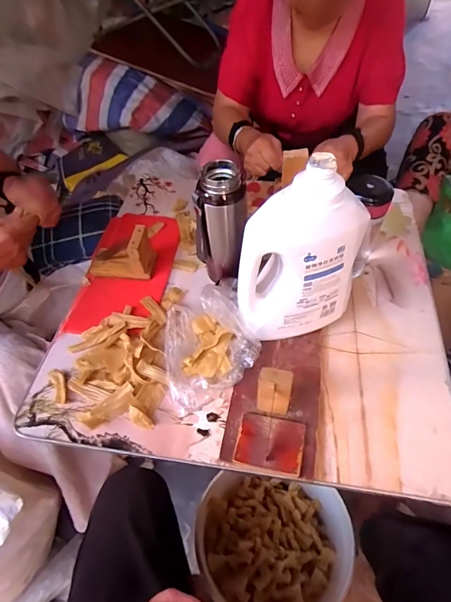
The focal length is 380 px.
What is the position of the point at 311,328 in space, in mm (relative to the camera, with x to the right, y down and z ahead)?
(128, 41, 558)

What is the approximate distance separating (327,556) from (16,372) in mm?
648

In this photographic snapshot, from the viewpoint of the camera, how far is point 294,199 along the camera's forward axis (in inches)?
16.16

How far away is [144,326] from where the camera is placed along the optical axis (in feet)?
1.951

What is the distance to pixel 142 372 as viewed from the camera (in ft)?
1.799

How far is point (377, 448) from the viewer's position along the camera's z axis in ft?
1.587

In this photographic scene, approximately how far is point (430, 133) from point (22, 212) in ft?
3.434

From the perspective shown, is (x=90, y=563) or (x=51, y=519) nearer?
(x=90, y=563)

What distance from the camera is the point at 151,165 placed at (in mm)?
1192

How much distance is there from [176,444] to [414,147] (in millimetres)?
1051

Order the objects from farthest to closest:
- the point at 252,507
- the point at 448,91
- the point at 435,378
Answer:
the point at 448,91
the point at 252,507
the point at 435,378

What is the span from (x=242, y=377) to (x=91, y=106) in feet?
5.463

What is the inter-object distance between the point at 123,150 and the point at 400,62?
120.1cm

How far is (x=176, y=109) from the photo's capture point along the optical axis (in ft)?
5.460

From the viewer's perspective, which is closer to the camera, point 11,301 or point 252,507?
point 252,507

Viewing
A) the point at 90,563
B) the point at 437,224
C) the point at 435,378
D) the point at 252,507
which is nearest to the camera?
the point at 90,563

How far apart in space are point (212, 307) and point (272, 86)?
68.0 centimetres

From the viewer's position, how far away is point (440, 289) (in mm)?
978

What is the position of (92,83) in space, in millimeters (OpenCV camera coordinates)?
(-575, -940, 1626)

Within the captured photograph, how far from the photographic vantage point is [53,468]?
74.1cm

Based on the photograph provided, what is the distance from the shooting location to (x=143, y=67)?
1.604m

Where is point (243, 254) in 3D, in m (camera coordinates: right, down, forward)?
(0.022, -0.058, 0.469)

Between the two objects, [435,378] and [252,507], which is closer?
[435,378]
